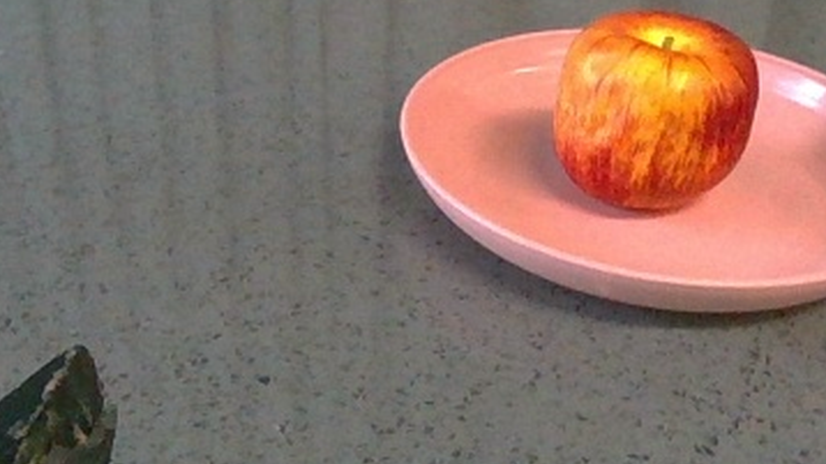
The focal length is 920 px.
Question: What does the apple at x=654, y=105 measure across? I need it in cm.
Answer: 6.7 centimetres

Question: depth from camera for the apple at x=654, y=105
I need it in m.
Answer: 0.302 metres

